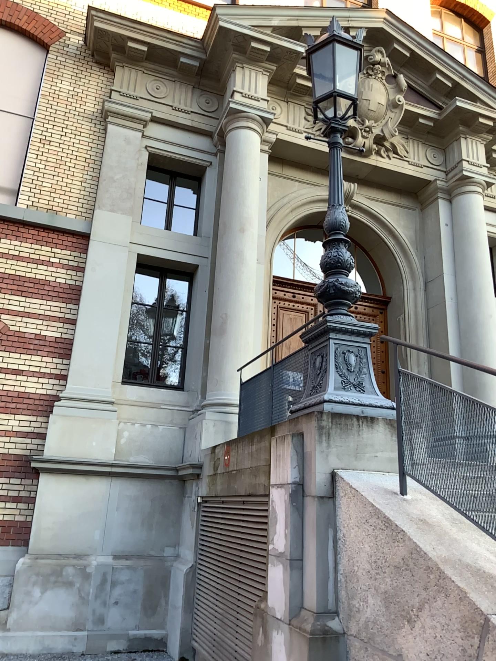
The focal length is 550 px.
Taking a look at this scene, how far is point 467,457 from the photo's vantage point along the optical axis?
9.59ft

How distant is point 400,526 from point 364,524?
363 mm

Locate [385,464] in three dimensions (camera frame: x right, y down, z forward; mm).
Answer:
(924, 947, 3668)

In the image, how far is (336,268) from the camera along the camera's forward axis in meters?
4.50

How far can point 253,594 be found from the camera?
4426 millimetres

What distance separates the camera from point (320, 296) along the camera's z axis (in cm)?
455

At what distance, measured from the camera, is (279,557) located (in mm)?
3529

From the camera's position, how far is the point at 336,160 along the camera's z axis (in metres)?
4.78

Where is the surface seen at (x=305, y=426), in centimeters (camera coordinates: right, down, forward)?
(41, 72, 385)

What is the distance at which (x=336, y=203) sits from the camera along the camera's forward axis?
474cm

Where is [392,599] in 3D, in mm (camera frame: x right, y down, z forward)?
(755, 1429, 2840)

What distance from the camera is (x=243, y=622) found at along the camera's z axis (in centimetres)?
451

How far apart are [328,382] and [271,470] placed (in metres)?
0.76

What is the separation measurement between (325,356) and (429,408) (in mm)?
1055

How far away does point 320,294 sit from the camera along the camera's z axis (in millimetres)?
4555
